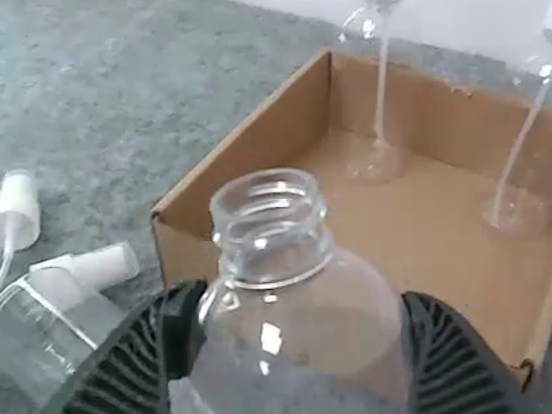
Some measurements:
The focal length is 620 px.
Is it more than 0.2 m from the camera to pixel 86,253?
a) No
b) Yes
b
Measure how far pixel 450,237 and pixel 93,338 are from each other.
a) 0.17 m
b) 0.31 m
a
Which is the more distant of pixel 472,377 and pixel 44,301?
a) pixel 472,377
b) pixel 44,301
b
